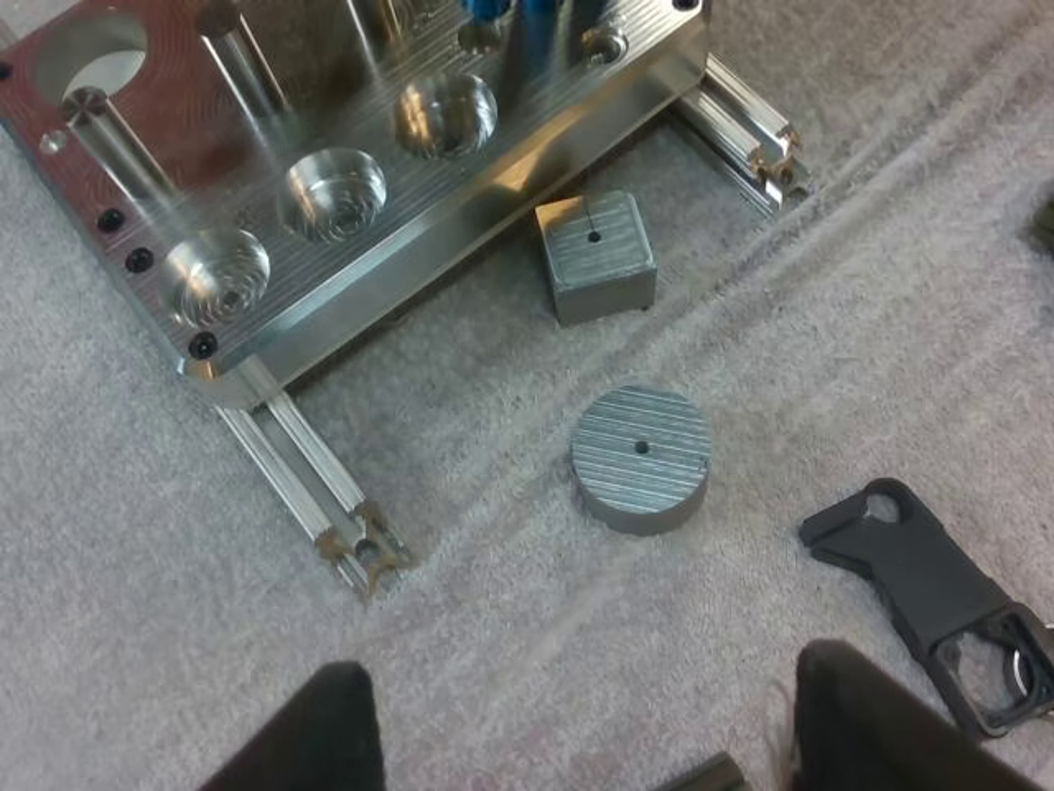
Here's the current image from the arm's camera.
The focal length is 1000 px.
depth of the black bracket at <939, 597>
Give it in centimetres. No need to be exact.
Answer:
34 centimetres.
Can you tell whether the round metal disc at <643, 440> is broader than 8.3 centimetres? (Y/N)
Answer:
N.
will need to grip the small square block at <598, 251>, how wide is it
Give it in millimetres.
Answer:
40 millimetres.
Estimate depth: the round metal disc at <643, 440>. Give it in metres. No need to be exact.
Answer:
0.36 metres.
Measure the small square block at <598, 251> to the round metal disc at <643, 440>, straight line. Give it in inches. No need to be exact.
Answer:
3 inches.
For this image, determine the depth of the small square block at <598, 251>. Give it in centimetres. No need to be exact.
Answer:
39 centimetres.
